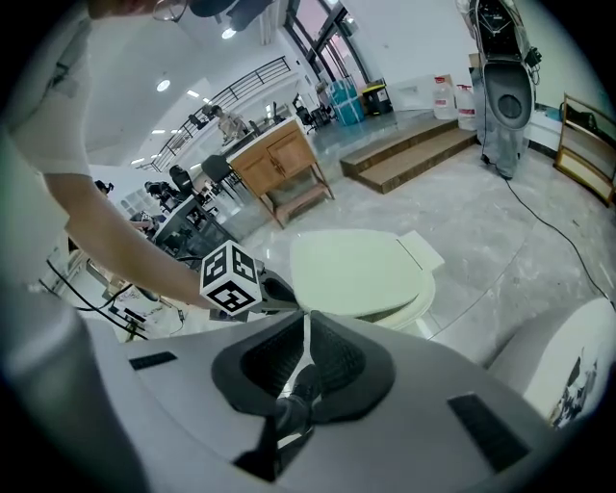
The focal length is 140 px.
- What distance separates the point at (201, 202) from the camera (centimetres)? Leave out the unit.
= 221.0
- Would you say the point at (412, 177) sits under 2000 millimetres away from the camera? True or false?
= True.
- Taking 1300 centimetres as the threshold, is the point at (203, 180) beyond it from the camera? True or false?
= False.
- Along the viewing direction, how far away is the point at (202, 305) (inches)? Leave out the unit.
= 8.8
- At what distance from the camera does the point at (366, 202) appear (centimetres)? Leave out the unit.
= 107.4
